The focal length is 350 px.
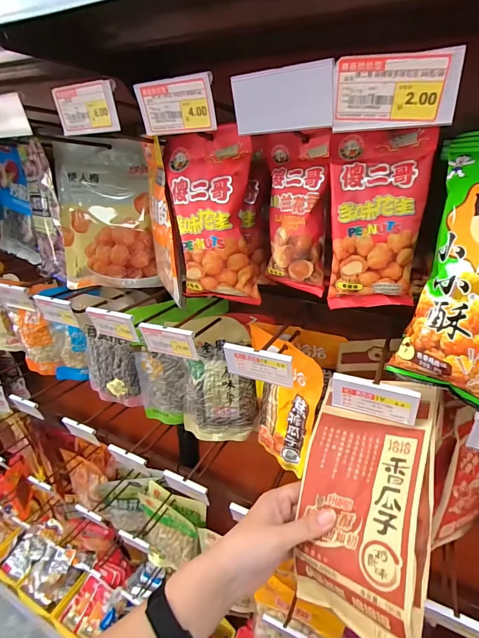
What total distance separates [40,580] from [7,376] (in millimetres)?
752

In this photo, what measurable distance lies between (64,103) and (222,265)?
9.16 inches

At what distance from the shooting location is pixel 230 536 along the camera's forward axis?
366mm

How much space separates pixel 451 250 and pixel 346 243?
0.314 feet

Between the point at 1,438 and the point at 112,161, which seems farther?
the point at 1,438

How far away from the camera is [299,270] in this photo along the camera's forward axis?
380mm

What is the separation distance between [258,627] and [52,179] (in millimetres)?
973

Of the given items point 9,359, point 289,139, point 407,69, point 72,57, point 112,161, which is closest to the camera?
point 407,69

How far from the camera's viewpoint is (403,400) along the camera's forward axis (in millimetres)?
331

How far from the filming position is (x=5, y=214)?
71.6cm

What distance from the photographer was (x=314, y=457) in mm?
394

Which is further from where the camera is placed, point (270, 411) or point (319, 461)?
point (270, 411)

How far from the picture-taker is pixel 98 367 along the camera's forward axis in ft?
2.23

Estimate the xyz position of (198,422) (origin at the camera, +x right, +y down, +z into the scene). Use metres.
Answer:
(-0.075, 0.190, 0.643)

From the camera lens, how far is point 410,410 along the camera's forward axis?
33.2 centimetres

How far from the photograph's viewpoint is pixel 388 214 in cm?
31.8

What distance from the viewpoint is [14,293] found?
560 mm

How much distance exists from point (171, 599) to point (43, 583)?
1209mm

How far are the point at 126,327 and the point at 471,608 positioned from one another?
83.4cm

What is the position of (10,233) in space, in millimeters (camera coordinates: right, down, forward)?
(-470, -177, 720)

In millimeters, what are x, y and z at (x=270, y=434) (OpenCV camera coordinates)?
(49, 181, 546)

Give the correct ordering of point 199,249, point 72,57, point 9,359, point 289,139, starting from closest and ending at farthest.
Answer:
1. point 289,139
2. point 199,249
3. point 72,57
4. point 9,359

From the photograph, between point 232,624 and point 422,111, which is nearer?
point 422,111
